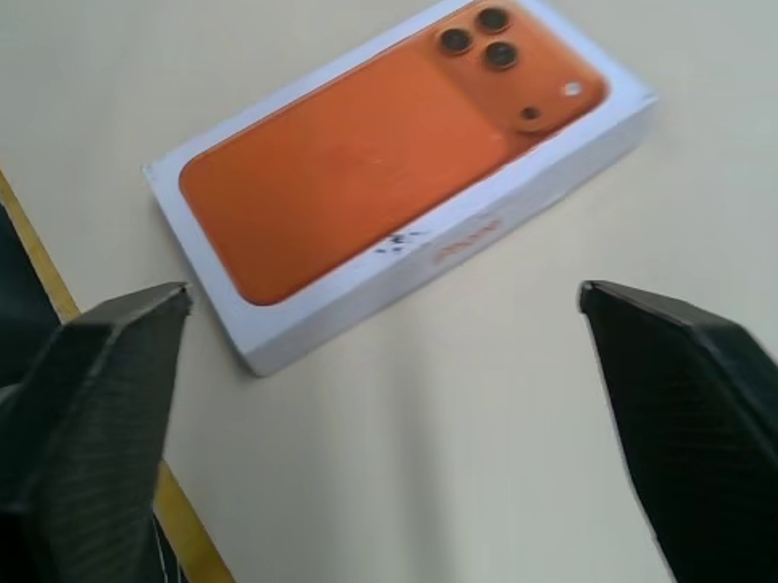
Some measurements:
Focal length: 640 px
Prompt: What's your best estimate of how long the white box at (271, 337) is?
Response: 162 mm

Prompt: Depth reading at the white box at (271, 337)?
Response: 193 mm

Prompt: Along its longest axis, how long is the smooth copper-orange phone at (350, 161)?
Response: 145 mm

